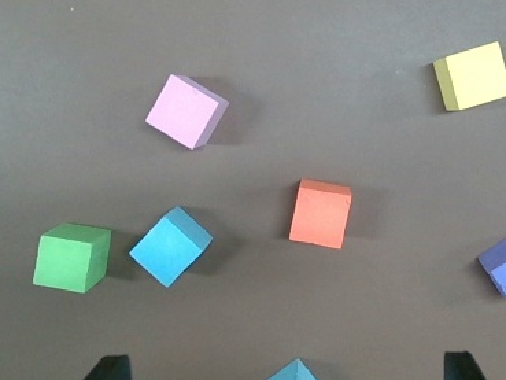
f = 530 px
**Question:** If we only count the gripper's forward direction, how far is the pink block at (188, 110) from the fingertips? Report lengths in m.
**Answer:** Roughly 0.420 meters.

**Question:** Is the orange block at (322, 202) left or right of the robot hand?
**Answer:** Right, I think.

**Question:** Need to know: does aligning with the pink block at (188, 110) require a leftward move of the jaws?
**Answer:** Yes.

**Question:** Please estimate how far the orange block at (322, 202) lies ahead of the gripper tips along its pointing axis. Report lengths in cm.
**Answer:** Estimated 42.0 centimeters.

